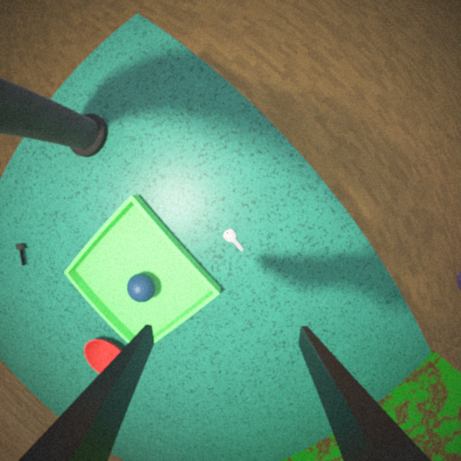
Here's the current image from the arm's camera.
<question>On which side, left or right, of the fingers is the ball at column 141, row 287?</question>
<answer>left</answer>
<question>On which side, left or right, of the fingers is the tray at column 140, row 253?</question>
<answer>left</answer>
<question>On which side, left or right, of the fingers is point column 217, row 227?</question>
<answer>left</answer>
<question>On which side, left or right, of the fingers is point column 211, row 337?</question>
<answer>left</answer>
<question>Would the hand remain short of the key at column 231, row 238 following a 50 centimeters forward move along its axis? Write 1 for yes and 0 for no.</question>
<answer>0</answer>
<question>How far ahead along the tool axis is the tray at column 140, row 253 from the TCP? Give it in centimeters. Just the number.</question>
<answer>29.3</answer>
